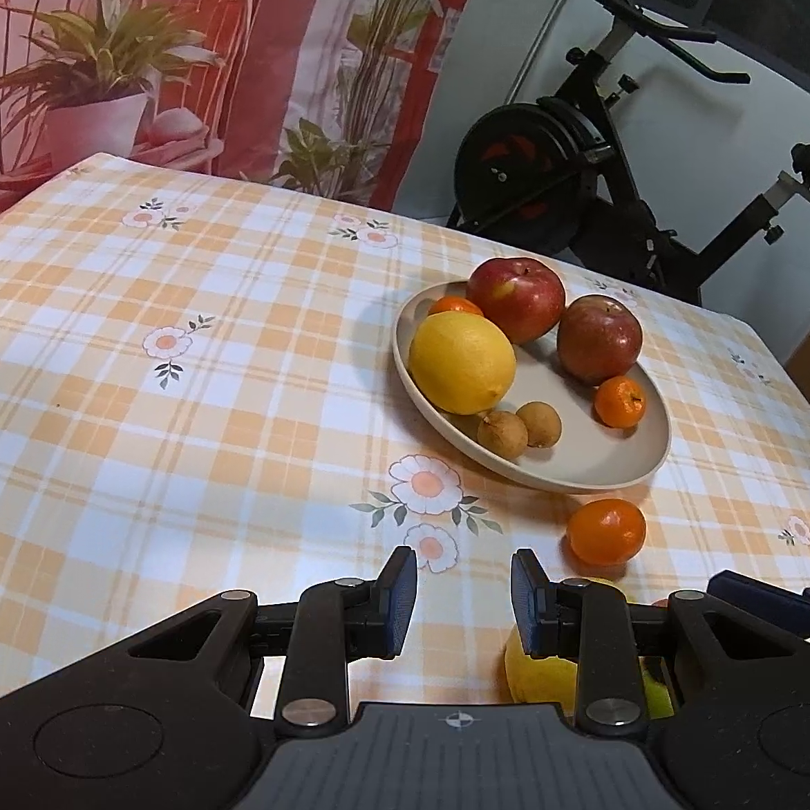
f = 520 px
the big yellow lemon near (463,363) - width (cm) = 6.2
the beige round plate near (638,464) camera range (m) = 0.313
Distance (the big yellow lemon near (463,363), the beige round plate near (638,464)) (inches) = 5.2
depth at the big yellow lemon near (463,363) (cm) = 27.0
